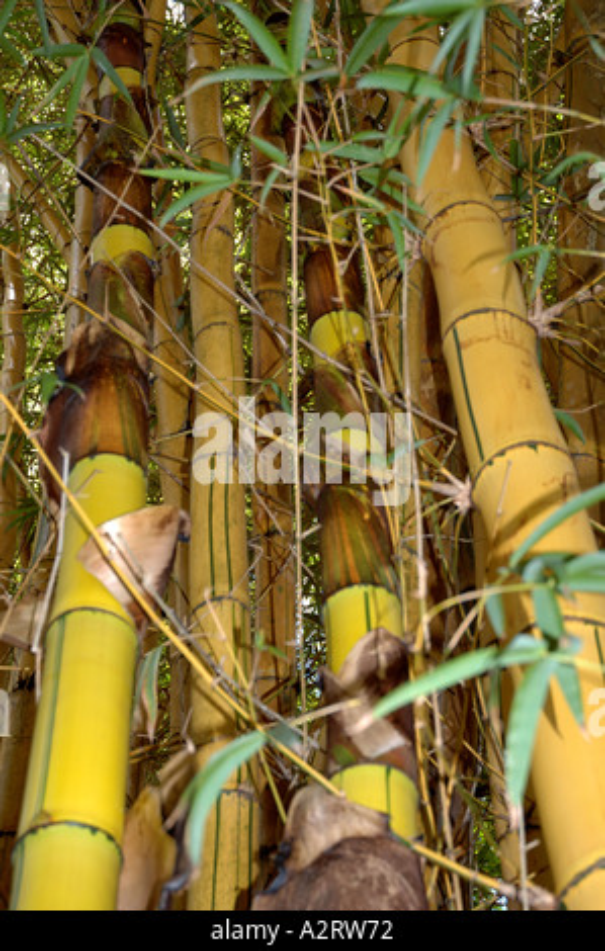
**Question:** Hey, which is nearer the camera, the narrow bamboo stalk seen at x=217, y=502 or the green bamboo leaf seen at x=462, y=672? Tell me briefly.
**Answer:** Pretty sure it's the green bamboo leaf.

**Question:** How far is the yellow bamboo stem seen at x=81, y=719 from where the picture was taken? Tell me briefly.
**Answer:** 4.5 ft.

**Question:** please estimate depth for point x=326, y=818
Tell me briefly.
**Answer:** I'd say 4.4 ft.

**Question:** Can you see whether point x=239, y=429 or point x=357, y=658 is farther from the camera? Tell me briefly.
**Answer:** point x=239, y=429

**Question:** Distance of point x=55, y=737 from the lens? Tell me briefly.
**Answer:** About 4.4 ft from the camera.

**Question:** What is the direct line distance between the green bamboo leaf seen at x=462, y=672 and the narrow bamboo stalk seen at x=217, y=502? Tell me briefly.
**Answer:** approx 2.2 ft

